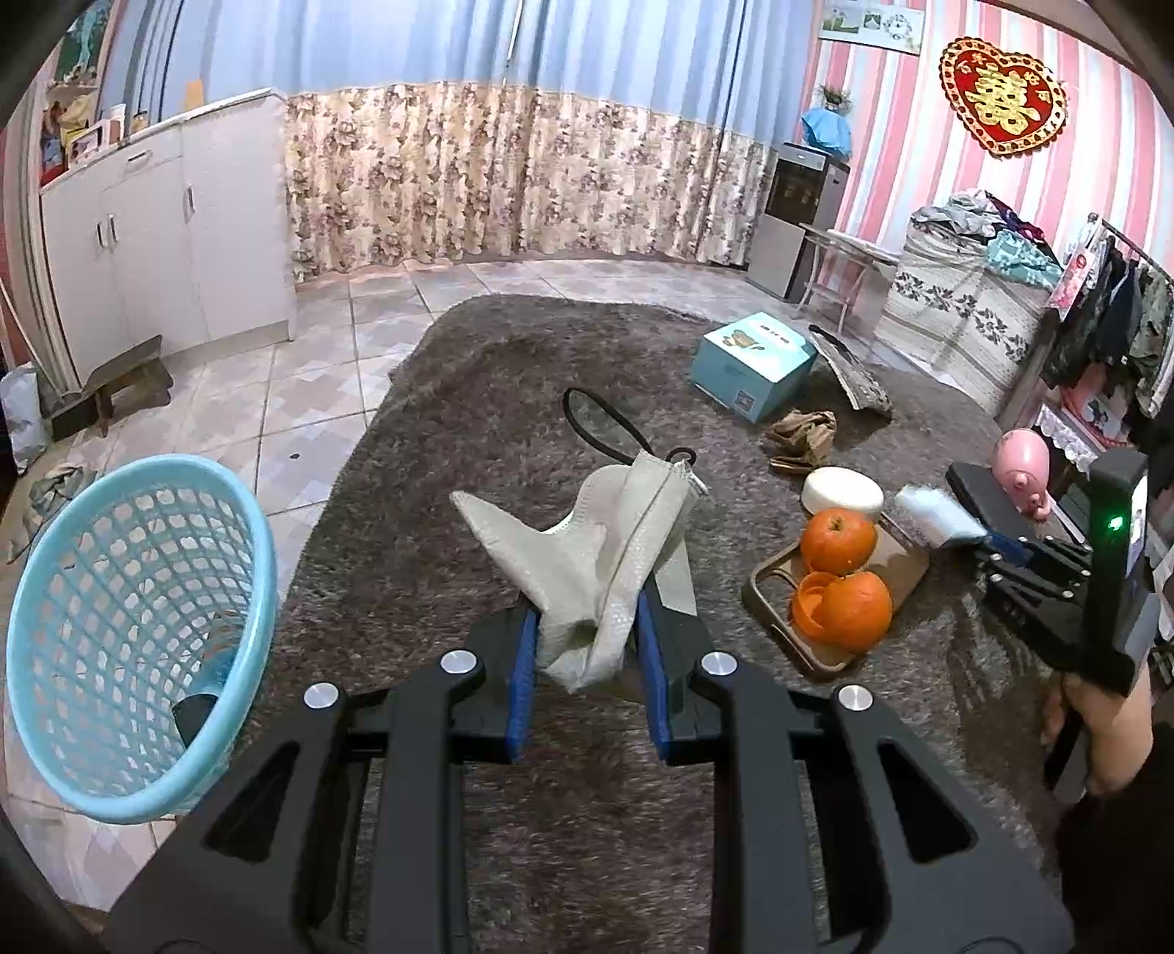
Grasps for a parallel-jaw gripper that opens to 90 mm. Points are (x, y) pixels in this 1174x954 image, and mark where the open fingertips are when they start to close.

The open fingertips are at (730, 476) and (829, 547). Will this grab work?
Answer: No

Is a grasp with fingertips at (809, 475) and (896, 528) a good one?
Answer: No

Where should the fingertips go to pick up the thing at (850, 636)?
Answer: [[801, 505], [879, 543]]

